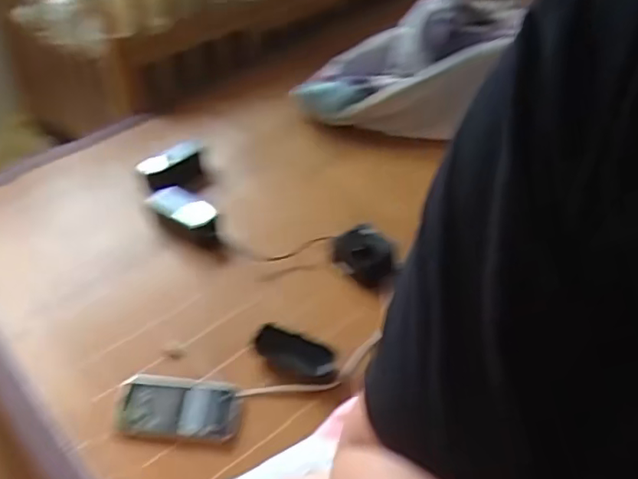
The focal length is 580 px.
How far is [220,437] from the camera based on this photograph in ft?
2.211

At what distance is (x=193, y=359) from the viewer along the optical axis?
2.496ft

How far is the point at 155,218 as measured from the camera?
92.2cm

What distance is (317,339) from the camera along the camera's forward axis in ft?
2.560

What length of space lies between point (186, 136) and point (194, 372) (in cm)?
70.2

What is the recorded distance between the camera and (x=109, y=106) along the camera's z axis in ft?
4.795

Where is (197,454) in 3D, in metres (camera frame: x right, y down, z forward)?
(-0.139, 0.246, 0.656)

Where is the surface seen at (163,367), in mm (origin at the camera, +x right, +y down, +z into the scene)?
(-203, 167, 741)

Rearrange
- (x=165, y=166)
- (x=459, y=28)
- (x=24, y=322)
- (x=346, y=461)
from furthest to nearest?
(x=459, y=28)
(x=165, y=166)
(x=24, y=322)
(x=346, y=461)

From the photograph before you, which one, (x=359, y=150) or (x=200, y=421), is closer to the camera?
(x=200, y=421)

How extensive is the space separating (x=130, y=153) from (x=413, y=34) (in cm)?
67.0

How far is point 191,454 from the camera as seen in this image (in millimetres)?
654

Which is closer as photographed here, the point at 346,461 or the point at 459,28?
the point at 346,461

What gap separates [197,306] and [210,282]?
0.044m

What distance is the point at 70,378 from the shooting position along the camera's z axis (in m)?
0.720

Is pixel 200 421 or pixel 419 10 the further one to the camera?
pixel 419 10

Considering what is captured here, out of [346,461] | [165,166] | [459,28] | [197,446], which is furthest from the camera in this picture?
[459,28]

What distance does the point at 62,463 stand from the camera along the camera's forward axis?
2.071ft

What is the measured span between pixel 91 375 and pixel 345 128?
2.177 ft

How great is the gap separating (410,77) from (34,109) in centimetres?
101.1

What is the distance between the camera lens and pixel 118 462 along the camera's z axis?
0.630m

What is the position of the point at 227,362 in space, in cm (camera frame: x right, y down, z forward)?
(-12.2, 16.2, 75.9)

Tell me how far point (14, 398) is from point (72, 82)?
934 millimetres
